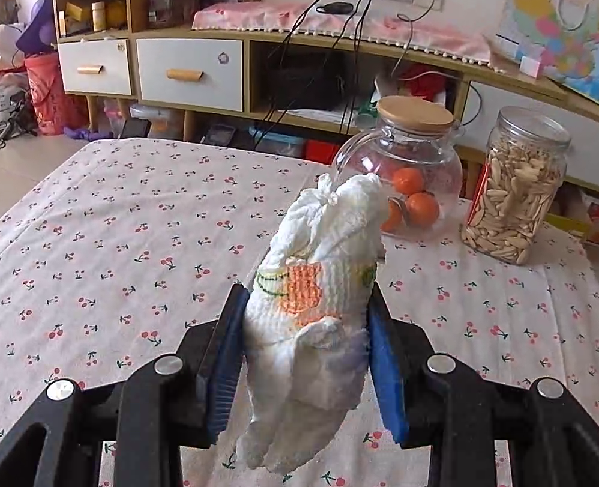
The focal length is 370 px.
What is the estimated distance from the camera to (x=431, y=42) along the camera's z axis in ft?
2.400

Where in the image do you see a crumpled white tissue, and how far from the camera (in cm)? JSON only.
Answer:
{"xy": [313, 288], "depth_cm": 10.2}

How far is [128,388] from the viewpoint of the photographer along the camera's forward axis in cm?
7.0

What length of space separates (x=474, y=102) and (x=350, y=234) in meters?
0.817

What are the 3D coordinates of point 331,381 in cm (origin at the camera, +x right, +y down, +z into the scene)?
(0.9, 3.9, 9.8)

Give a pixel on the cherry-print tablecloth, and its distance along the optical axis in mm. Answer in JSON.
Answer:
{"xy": [103, 251], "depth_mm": 346}

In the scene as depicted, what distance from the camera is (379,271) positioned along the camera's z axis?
13.89 inches

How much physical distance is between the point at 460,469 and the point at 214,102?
1.035 meters

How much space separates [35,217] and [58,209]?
3.5 cm

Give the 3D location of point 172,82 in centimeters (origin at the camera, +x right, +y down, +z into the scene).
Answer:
(-37.1, -45.6, 95.1)

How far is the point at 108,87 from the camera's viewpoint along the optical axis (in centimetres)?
102.7

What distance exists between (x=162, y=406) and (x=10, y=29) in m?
2.003

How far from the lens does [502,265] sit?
36.2cm

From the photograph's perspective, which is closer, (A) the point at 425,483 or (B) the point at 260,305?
(B) the point at 260,305

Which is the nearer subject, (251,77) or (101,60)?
(251,77)

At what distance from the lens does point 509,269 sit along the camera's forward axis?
0.356 metres

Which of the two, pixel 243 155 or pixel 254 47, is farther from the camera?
pixel 254 47

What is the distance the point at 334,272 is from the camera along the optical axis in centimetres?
10.3

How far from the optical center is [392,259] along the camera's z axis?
0.366 m
